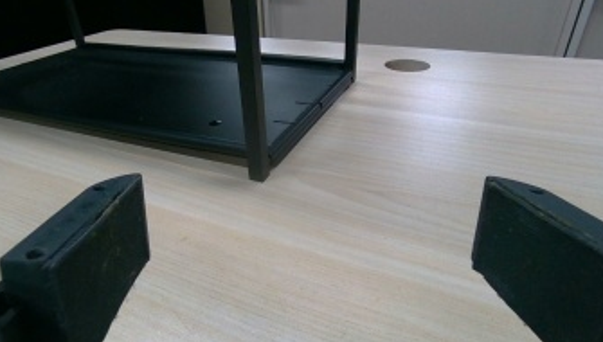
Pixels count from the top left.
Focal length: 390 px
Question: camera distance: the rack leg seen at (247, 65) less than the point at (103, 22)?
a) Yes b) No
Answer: a

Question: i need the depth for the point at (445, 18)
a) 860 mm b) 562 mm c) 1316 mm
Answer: c

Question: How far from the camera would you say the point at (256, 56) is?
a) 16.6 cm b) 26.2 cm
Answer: b

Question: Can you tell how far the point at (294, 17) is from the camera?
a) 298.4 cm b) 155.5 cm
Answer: b

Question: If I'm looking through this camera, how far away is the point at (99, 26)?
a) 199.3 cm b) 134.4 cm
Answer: b

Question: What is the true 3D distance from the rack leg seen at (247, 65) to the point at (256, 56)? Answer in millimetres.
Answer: 9 mm

